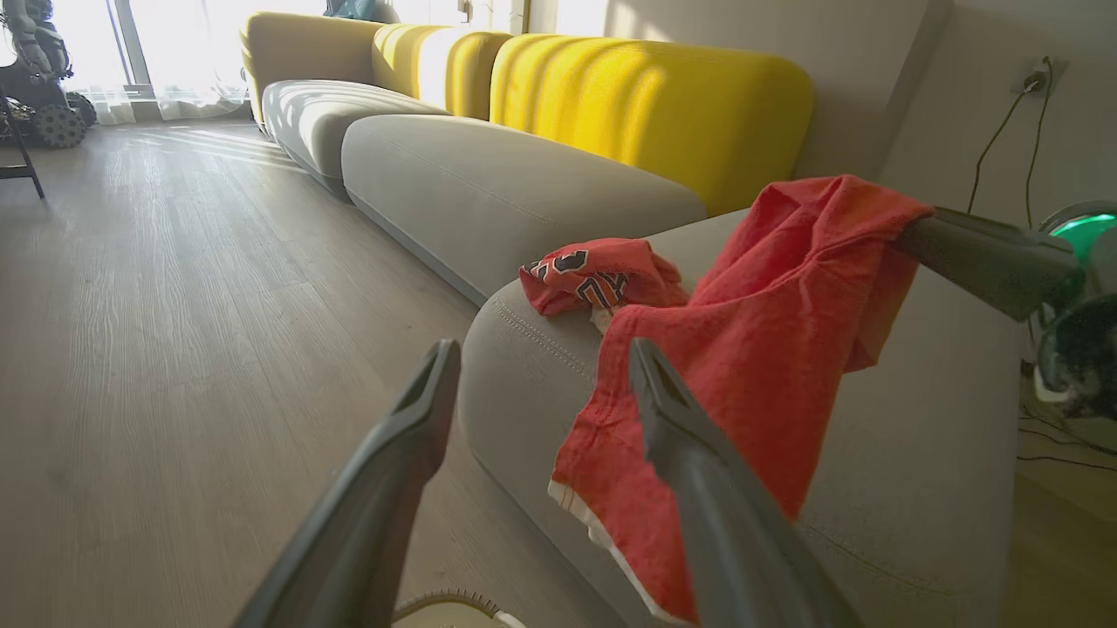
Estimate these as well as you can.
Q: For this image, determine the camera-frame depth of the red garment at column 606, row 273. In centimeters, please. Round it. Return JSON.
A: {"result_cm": 42}
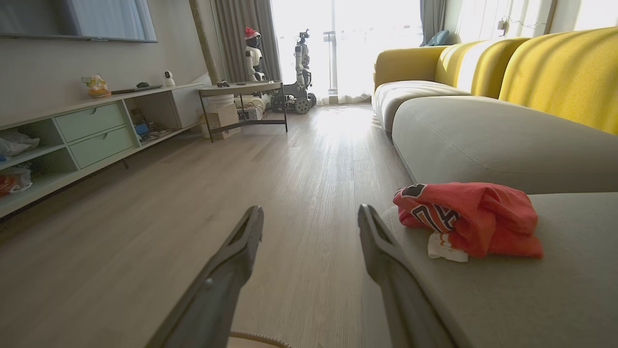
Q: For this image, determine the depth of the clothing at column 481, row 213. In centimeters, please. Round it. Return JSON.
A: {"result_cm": 27}
